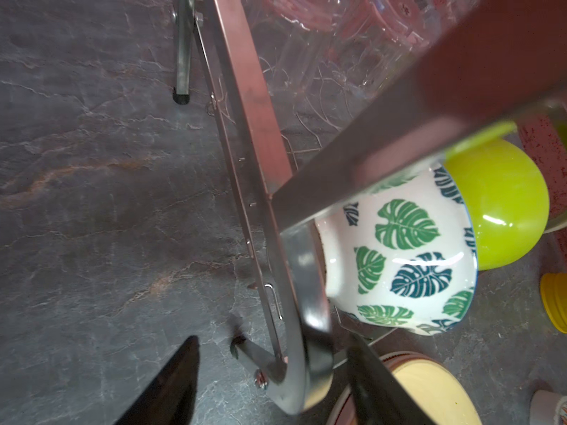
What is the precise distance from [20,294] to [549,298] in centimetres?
67.7

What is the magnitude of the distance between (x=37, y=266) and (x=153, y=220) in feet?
0.26

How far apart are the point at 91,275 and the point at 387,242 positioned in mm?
202

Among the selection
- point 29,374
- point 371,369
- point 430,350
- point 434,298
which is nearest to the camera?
point 371,369

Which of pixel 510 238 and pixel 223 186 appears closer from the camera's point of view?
pixel 510 238

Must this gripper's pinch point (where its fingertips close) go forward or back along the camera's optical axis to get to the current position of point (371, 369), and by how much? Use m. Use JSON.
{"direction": "back", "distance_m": 0.024}

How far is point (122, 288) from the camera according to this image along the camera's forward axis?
17.7 cm

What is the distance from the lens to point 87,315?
0.541 feet

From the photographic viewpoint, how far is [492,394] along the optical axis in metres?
0.32

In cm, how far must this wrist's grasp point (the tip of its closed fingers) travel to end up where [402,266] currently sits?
6.8

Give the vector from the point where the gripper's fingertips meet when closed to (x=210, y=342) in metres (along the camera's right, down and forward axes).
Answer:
(-0.055, 0.049, 0.100)

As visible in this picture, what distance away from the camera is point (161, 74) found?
0.23m

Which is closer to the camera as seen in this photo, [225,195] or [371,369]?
[371,369]

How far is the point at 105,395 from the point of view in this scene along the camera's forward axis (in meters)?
0.16

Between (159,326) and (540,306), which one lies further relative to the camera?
(540,306)

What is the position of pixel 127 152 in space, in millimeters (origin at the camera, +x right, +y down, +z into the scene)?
(-137, -49, 203)

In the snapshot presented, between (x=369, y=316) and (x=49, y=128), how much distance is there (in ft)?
0.87

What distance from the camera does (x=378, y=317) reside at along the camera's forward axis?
0.424ft

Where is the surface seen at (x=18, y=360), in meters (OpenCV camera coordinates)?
(-0.169, 0.088, 0.145)

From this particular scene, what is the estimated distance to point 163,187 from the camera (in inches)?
8.22

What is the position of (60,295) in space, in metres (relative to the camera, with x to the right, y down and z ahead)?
(-0.157, 0.055, 0.161)

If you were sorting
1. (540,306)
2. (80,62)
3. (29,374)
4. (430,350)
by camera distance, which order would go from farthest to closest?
(540,306), (430,350), (80,62), (29,374)

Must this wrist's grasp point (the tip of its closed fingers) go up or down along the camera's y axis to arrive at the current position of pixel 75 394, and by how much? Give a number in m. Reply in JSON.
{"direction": "down", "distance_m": 0.062}

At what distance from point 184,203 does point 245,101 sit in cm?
15.3

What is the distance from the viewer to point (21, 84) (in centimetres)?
18.2

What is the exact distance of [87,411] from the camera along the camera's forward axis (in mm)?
153

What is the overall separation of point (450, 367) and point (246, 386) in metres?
0.26
